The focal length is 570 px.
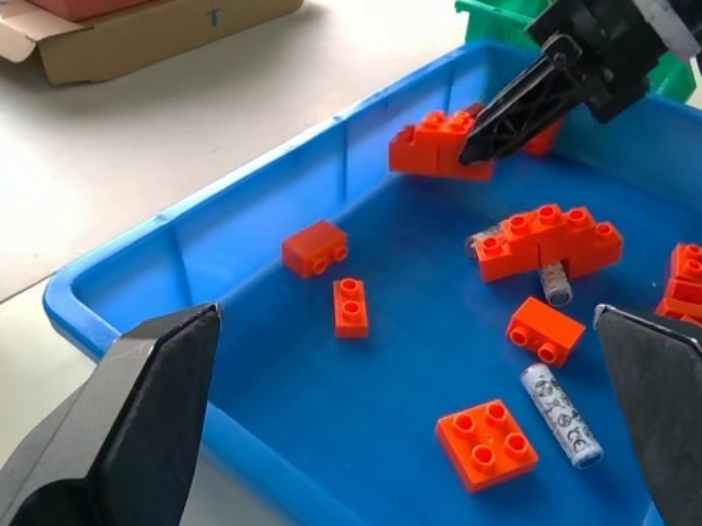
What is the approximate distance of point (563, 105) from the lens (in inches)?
11.72

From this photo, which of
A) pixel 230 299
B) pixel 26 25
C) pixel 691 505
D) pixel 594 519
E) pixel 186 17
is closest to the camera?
pixel 691 505

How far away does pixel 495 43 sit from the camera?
1.292 ft

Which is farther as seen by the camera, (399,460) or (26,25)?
(26,25)

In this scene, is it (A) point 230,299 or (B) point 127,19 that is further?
(B) point 127,19

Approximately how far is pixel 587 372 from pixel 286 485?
6.38 inches

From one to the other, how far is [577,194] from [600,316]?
276mm

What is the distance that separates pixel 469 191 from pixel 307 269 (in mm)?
126

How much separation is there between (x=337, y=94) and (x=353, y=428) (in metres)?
0.304

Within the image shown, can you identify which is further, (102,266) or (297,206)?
(297,206)

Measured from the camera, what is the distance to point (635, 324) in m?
0.088

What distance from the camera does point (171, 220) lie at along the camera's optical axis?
0.228m

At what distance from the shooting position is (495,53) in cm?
39.4

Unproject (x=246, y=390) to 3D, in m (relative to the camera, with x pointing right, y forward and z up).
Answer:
(-0.043, 0.234, -0.053)

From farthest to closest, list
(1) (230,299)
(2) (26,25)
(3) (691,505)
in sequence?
(2) (26,25) → (1) (230,299) → (3) (691,505)

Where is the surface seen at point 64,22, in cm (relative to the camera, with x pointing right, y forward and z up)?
(-20.5, 41.6, 17.2)

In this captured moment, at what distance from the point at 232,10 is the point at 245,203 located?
1.073 ft

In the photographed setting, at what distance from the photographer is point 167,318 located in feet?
0.290

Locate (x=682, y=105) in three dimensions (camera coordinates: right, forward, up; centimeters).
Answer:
(19.9, 33.9, 9.5)

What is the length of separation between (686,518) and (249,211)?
0.718ft

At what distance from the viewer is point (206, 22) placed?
494mm

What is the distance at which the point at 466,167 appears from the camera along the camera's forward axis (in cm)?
33.3

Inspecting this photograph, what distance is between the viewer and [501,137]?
0.315 meters
